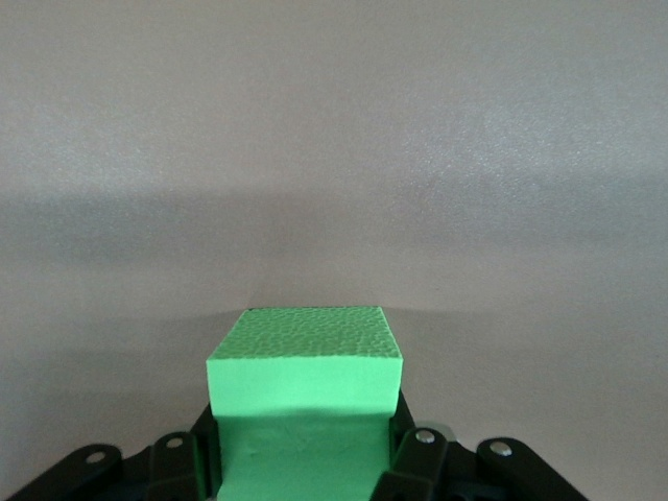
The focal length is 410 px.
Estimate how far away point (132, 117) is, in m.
0.17
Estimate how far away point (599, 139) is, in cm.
17.0
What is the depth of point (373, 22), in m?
0.16
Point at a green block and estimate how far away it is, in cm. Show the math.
Pixel: (305, 380)
Endpoints: (211, 403), (396, 403)
Span in the image = 396 − 211 = 185 px
Physical span ≈ 5.7 cm
Distance = focal length × physical span ÷ span in the image = 410 × 5.7 ÷ 185 = 12.6 cm
